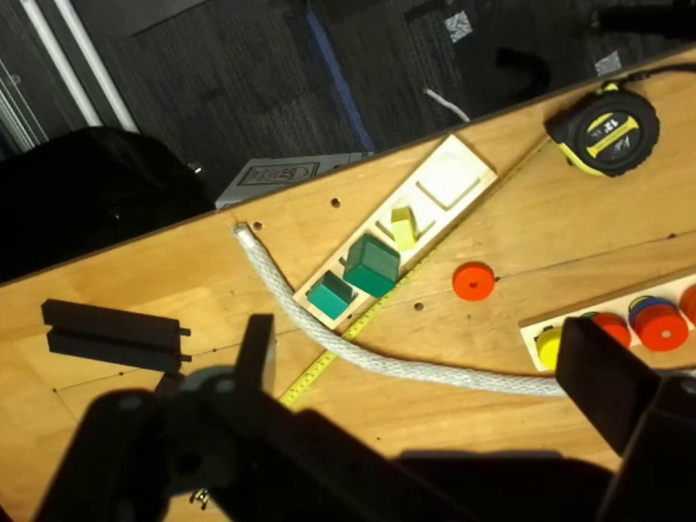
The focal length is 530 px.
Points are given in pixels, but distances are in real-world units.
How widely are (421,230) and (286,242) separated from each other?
129 millimetres

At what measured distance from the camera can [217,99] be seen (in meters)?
1.34

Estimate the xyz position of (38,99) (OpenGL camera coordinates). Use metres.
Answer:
(-0.821, 0.429, -1.375)

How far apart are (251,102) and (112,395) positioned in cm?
131.6

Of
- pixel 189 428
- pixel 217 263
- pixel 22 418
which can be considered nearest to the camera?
pixel 189 428

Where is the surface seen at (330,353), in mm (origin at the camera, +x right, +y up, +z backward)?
(-18, -97, -558)

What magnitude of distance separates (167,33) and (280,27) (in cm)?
28.6

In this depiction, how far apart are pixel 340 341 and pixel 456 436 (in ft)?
0.59

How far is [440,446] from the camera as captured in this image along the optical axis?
60.4cm

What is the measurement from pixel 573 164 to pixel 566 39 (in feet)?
2.86

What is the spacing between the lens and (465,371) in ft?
1.78

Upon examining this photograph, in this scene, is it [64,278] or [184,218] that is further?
[184,218]

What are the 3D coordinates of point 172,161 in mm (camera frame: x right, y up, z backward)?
(-476, 270, -1418)

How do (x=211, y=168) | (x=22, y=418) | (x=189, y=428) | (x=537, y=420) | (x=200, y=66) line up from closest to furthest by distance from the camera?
(x=189, y=428), (x=537, y=420), (x=22, y=418), (x=200, y=66), (x=211, y=168)

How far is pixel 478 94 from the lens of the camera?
123.9 centimetres

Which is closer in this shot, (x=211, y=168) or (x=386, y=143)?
(x=386, y=143)

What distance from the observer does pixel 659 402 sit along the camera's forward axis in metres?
0.11

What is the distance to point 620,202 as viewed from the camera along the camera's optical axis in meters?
0.45

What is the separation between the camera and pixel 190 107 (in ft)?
4.46

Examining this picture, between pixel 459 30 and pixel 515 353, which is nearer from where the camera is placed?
pixel 515 353

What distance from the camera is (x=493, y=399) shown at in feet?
1.85

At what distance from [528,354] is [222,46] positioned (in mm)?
1077

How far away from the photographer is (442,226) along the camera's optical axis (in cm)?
47.0
